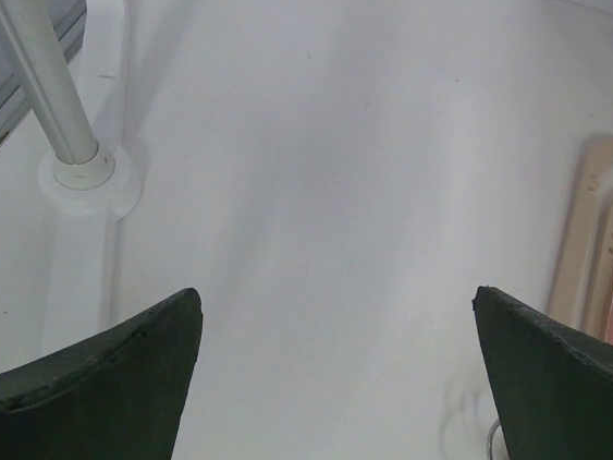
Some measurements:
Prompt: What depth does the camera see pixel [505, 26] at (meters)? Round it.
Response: I'd say 0.48m.

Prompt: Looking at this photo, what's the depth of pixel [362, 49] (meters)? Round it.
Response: It's 0.44m away.

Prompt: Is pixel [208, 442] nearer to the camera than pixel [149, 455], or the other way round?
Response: Should be pixel [149, 455].

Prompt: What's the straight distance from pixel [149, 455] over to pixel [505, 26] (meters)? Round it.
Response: That's roughly 0.52m.

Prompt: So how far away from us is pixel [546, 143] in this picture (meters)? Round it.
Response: I'd say 0.40m.

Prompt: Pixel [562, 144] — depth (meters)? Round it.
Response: It's roughly 0.40m from the lens.

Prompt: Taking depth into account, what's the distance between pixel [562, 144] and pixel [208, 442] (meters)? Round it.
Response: 0.37m

